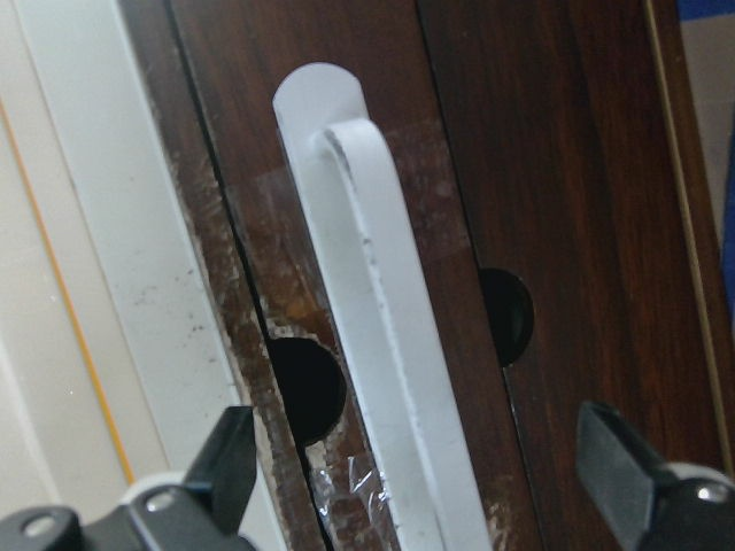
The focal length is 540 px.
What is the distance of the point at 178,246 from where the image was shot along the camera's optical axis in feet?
0.556

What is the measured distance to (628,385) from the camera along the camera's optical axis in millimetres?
223

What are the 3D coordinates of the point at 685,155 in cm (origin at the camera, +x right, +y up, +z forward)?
(12.8, 4.9, 22.2)

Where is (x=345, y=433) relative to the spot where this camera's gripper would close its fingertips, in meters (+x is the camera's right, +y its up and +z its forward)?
(-0.022, -0.016, 0.025)

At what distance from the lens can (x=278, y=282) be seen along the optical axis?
0.174 m

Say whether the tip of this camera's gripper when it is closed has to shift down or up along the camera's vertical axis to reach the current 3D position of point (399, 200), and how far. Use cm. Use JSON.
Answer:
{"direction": "up", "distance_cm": 5.9}

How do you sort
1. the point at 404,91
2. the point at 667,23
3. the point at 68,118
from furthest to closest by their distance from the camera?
1. the point at 667,23
2. the point at 404,91
3. the point at 68,118

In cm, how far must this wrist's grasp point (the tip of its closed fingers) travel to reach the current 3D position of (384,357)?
2.3

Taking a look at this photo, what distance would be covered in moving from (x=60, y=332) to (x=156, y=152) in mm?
62

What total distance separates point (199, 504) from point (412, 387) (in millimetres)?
71

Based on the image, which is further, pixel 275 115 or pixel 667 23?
pixel 667 23

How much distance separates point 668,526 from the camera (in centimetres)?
8.1

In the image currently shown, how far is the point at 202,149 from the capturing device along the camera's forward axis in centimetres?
16.5

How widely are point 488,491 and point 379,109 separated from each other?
0.481 ft

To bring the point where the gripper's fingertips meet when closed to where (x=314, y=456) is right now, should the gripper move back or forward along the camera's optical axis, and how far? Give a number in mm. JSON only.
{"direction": "forward", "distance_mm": 24}

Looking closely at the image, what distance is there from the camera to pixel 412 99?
7.28 inches

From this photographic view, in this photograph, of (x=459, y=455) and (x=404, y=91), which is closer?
(x=459, y=455)

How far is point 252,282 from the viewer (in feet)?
0.565

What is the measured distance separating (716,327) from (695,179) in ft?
0.215

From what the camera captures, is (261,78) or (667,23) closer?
(261,78)

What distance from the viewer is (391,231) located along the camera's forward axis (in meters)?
0.148

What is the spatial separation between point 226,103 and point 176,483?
0.113m

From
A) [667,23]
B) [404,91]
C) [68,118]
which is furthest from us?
[667,23]

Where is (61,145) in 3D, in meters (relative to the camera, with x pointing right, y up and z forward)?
(-0.093, 0.038, 0.158)

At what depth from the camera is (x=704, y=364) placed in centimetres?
23.4

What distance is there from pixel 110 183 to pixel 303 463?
0.109 metres

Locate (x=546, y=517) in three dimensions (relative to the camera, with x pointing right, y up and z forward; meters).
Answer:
(0.068, -0.097, 0.214)
